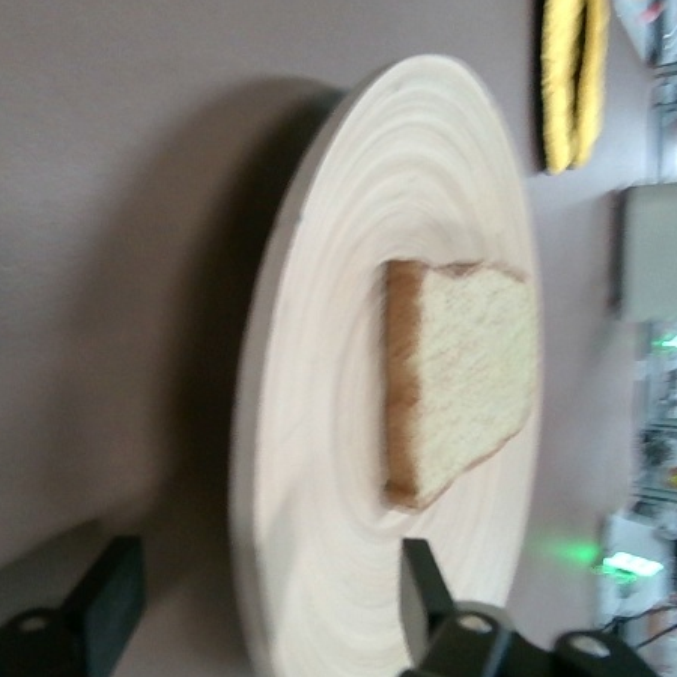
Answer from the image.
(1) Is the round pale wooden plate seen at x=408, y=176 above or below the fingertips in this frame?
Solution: Above
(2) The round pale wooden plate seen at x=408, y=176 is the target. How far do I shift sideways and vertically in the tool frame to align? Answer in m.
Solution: Right 0.056m, up 0.138m
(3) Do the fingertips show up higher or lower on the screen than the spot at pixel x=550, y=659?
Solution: Higher
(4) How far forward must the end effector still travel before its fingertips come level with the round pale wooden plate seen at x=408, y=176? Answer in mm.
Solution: 112mm
